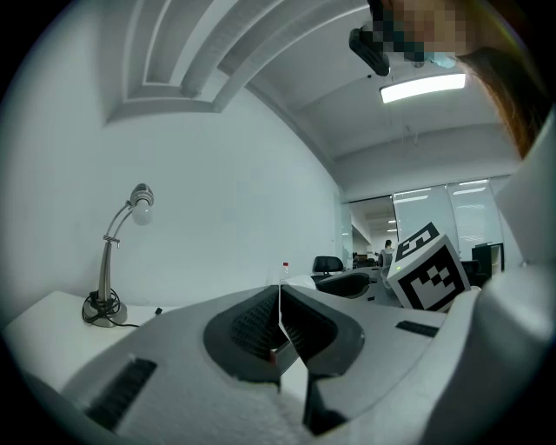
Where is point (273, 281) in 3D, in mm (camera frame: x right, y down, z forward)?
(-42, 413, 868)

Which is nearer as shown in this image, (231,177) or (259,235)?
(231,177)

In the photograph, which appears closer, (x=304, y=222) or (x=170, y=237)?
(x=170, y=237)

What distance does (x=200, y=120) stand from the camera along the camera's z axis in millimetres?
574

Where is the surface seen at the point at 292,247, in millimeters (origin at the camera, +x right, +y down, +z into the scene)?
(108, 209, 1066)

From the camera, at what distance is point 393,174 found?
78.74 inches

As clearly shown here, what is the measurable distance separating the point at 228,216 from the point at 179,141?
18.65 inches

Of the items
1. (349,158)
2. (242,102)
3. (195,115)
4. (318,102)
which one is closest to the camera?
(195,115)

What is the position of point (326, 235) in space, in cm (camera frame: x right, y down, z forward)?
(60.6, 17.1, 163.5)

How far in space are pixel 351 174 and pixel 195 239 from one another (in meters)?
2.982

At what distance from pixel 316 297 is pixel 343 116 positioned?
2.779 meters

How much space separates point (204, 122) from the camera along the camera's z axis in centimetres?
59.5

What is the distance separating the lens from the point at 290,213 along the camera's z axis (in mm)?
1100

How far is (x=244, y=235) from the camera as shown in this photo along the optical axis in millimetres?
745

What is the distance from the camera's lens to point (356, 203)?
102.38 inches

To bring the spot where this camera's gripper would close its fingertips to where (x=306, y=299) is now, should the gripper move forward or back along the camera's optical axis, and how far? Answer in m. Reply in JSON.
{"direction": "back", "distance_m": 0.032}

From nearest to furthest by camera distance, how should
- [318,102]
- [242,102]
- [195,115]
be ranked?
1. [195,115]
2. [242,102]
3. [318,102]

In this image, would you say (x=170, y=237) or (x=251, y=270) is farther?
(x=251, y=270)

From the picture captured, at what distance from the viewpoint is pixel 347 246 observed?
220.9cm

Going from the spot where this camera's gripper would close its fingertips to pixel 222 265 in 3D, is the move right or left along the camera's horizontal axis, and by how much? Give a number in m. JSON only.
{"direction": "left", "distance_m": 0.297}

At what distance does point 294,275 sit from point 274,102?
2.047 meters

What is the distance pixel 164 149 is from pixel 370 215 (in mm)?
3882

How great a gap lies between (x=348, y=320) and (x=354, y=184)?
297.8 cm

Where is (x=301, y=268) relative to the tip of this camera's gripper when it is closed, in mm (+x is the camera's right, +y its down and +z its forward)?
(197, 366, 1034)

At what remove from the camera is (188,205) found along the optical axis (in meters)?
0.533

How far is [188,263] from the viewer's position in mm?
502

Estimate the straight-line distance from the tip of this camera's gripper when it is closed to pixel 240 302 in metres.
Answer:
0.049
